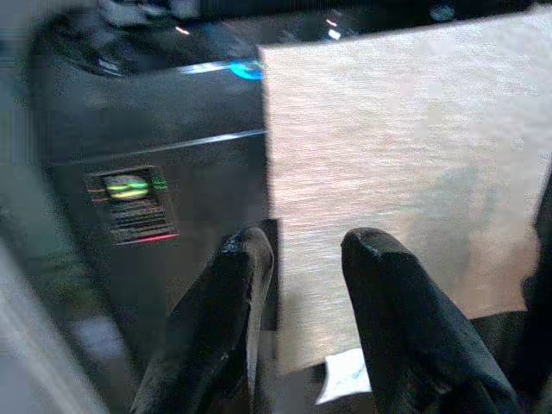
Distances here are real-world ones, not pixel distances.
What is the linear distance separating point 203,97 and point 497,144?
0.27 meters

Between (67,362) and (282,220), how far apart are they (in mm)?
225

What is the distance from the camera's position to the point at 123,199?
259 millimetres

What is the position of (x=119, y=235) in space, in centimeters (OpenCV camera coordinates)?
(-12.4, 2.2, 27.3)

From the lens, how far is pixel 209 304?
0.209ft

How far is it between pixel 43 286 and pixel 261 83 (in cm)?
23.4

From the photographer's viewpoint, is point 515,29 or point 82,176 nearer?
point 82,176

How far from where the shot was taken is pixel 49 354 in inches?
11.25

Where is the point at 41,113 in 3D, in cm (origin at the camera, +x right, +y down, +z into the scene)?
(-15.3, -6.0, 22.6)

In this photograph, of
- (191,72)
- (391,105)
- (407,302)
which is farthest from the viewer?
(391,105)

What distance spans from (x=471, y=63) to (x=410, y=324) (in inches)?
11.73

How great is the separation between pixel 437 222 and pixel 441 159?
0.07m

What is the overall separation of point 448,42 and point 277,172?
0.17 meters

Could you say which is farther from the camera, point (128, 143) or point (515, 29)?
point (515, 29)

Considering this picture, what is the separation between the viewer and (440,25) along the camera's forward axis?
272 mm

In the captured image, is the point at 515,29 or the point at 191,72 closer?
the point at 191,72

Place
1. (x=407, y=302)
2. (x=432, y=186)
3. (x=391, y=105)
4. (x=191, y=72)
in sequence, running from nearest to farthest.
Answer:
(x=407, y=302) → (x=191, y=72) → (x=391, y=105) → (x=432, y=186)

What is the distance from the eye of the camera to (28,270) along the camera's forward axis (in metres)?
0.27

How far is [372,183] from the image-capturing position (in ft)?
0.98

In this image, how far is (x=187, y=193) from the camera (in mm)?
267

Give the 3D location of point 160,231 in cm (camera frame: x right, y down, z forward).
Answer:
(-9.4, 2.0, 27.8)

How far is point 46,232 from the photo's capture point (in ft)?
0.87

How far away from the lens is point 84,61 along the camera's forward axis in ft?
0.73
